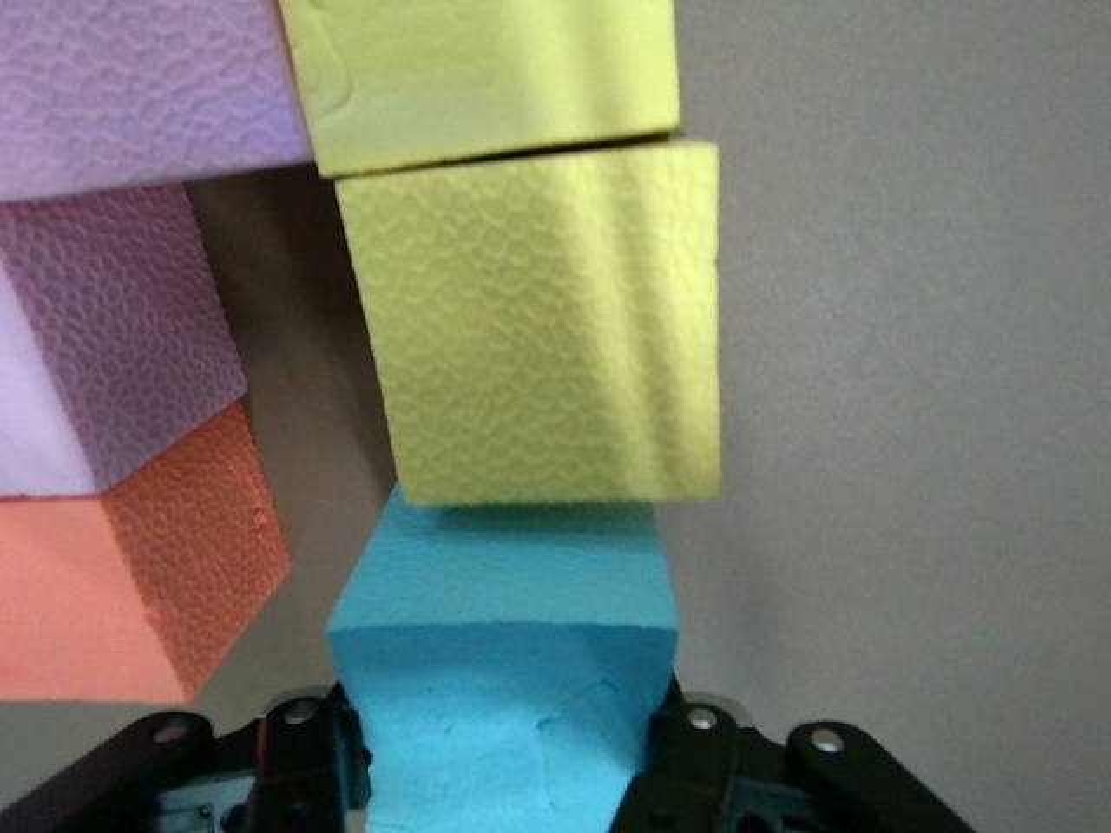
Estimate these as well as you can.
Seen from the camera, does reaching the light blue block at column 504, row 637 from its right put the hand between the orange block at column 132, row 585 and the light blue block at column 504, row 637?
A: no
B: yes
A
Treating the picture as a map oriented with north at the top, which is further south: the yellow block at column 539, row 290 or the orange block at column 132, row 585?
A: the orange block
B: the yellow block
A
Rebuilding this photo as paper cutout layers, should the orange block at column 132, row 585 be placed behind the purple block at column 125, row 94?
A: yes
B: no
A
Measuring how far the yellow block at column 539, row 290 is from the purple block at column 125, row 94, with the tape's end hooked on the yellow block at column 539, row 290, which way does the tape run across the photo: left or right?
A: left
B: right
A
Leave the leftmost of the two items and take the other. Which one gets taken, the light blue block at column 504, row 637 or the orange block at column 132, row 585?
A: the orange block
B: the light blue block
B
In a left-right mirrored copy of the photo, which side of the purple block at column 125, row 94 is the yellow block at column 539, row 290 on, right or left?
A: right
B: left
B
